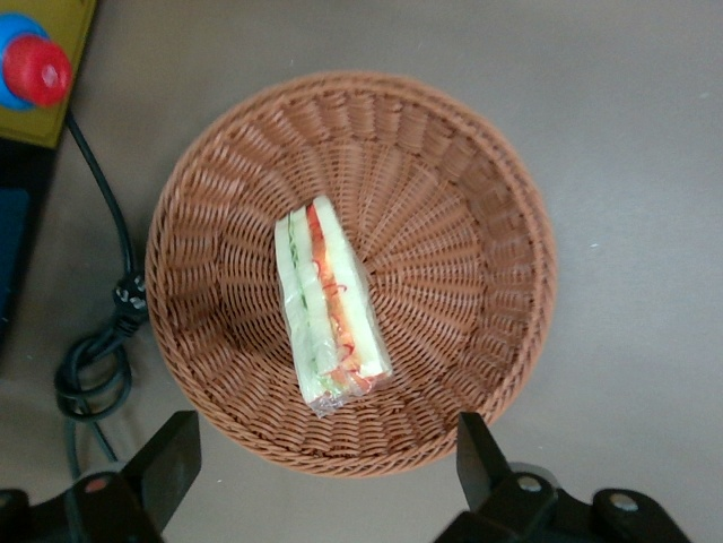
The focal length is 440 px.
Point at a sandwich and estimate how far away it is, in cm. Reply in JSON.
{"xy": [328, 311], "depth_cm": 27.0}
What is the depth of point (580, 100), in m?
0.347
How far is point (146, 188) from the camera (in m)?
0.363
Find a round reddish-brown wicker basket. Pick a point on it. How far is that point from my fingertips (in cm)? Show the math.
Where the fingertips would meet: pixel (332, 417), depth ≈ 16.3 cm
Round reddish-brown wicker basket: pixel (451, 226), depth ≈ 34.7 cm
Ahead = object depth − fingertip depth = 34.7 − 16.3 = 18.4 cm
Right of the fingertips ≈ 8.1 cm
Down from the fingertips ≈ -9.2 cm
Total distance = √(ahead² + right² + down²) = √(18.4² + 8.1² + (-9.2)²) = 22.1 cm
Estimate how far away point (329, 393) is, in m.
0.247
